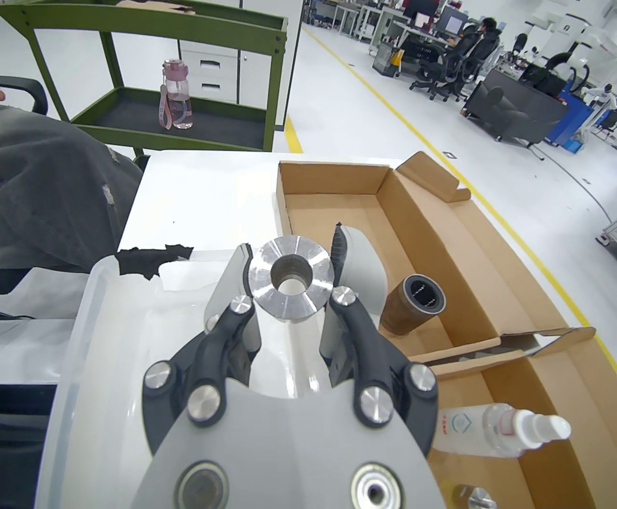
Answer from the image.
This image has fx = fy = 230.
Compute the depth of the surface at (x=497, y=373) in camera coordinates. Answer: The camera is 10 inches from the surface at (x=497, y=373).
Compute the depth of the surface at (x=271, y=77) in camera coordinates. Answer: The camera is 24 inches from the surface at (x=271, y=77).
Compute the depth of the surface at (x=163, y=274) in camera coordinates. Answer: The camera is 9 inches from the surface at (x=163, y=274).
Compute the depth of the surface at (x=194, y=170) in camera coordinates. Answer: The camera is 17 inches from the surface at (x=194, y=170).
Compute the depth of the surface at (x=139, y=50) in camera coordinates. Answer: The camera is 96 inches from the surface at (x=139, y=50).
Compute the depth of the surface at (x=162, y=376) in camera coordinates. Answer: The camera is 3 inches from the surface at (x=162, y=376).
